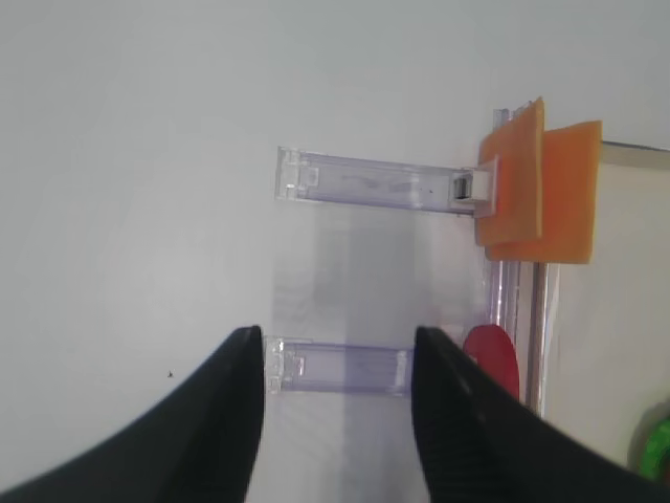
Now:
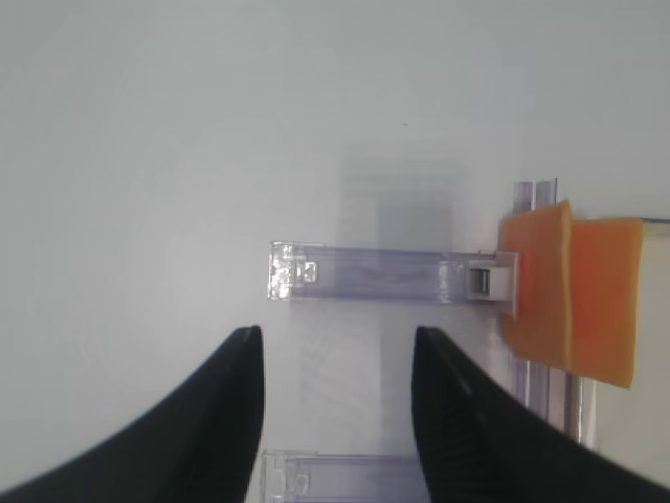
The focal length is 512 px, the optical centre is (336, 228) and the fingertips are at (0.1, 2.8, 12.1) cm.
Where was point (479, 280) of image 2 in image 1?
[462, 187]
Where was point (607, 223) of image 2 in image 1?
[573, 129]
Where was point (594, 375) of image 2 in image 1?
[558, 259]
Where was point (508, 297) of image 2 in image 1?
[487, 197]
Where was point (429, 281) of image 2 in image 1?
[420, 191]
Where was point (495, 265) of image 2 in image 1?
[477, 173]
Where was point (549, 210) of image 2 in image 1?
[525, 112]
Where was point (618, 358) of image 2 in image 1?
[579, 242]
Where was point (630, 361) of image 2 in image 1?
[589, 242]
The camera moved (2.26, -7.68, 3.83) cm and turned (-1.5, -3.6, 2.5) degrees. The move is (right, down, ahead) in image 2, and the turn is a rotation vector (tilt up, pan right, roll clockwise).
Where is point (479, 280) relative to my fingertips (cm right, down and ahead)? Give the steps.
In image 1: (462, 187)
Lens distortion: small
Without the rotation = (462, 187) rotated by (1.5, 3.6, -2.5) degrees = (495, 166)
Shift in y = 166 − 280 = -114 px
Pixels from centre = 166 − 228 = -62 px
Depth = (focal length × move down − pixels from centre × move ahead) ÷ shift = (512 × (-7.68) − (-62) × 3.83) ÷ (-114) = (-3932.16 − (-237.46)) ÷ (-114) = -3694.7 ÷ (-114) = 32.4 cm
Right of the camera = (x − centre x) × depth ÷ focal length = (479 − 336) × 32.4 ÷ 512 = 9.0 cm
Down from the camera = (y − centre y) × depth ÷ focal length = (280 − 228) × 32.4 ÷ 512 = 3.3 cm
Offset = (right, down, depth) − fingertips = (9.0, 3.3, 32.4) − (0.1, 2.8, 12.1) = (8.9, 0.5, 20.3) cm
Is that point where the fingertips would close? no
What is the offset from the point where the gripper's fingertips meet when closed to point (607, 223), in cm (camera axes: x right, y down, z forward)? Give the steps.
In image 1: (573, 129)
Lens distortion: small
Without the rotation = (573, 129) rotated by (1.5, 3.6, -2.5) degrees = (610, 100)
Shift in y = 100 − 223 = -123 px
Pixels from centre = 100 − 228 = -128 px
Depth = (focal length × move down − pixels from centre × move ahead) ÷ shift = (512 × (-7.68) − (-128) × 3.83) ÷ (-123) = (-3932.16 − (-490.24)) ÷ (-123) = -3441.92 ÷ (-123) = 28.0 cm
Right of the camera = (x − centre x) × depth ÷ focal length = (607 − 336) × 28.0 ÷ 512 = 14.8 cm
Down from the camera = (y − centre y) × depth ÷ focal length = (223 − 228) × 28.0 ÷ 512 = -0.3 cm
Offset = (right, down, depth) − fingertips = (14.8, -0.3, 28.0) − (0.1, 2.8, 12.1) = (14.7, -3.1, 15.9) cm
Is that point where the fingertips would close? no
